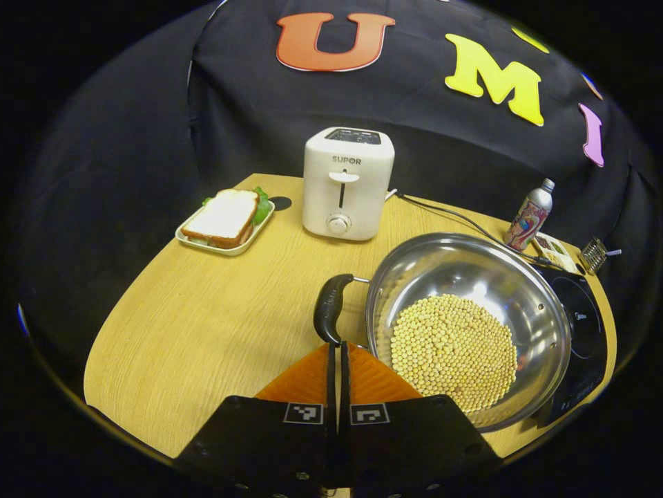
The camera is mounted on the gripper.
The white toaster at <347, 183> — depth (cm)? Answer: approx. 26.8 centimeters
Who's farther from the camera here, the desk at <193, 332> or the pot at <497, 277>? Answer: the pot
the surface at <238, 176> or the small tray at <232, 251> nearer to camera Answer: the small tray at <232, 251>
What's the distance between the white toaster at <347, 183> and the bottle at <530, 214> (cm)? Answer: approx. 37.1 centimeters
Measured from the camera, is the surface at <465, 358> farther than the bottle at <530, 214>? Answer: no
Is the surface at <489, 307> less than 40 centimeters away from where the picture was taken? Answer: yes
